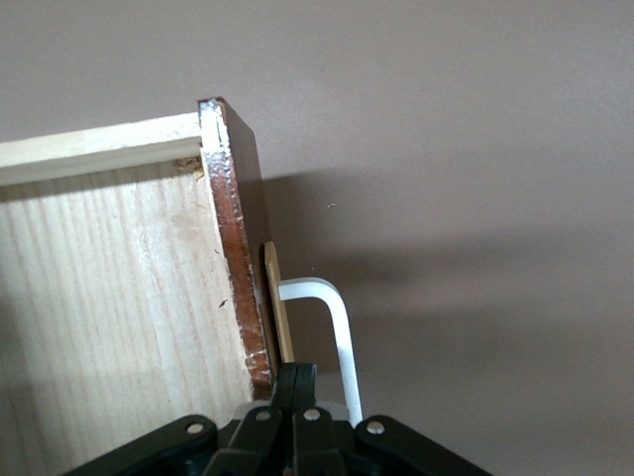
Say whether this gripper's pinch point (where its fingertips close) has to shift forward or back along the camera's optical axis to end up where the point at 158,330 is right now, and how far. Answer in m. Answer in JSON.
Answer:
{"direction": "forward", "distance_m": 0.052}

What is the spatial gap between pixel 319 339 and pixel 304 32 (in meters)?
0.255

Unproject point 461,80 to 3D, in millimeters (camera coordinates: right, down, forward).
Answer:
(113, -129, 305)

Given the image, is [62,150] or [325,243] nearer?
[62,150]

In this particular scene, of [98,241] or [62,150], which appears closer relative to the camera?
[62,150]

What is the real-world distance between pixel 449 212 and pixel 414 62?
124 mm

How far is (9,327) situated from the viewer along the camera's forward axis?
214mm

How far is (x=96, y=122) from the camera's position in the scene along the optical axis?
0.320 m

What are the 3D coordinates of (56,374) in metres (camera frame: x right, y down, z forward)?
(-0.151, 0.076, 0.218)

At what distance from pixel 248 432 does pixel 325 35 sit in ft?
0.970

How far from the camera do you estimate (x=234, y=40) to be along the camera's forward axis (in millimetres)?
308

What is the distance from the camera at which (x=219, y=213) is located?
0.143m

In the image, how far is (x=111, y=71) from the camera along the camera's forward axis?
0.314m

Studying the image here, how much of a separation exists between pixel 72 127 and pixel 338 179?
0.228m

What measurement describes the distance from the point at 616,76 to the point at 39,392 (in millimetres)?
459

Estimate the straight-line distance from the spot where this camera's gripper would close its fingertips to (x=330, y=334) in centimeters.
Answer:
17.3

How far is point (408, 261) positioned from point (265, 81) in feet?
0.620

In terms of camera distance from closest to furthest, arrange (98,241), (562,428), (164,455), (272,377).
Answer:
(164,455), (272,377), (98,241), (562,428)

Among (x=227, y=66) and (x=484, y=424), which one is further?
(x=484, y=424)

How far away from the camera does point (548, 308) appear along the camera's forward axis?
0.324 metres

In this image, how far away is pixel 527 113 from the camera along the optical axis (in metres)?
0.307

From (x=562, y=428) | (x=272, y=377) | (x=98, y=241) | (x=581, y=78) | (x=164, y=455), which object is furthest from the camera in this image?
(x=562, y=428)

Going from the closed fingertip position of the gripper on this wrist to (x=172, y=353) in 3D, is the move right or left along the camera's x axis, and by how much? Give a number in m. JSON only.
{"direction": "left", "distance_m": 0.074}

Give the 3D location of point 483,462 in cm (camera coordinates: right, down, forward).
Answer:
(14.7, 19.8, 34.2)

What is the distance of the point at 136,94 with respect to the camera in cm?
31.6

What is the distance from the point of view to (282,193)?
1.057ft

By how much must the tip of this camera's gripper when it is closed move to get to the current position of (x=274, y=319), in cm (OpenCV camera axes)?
(-1.0, -2.8, 0.5)
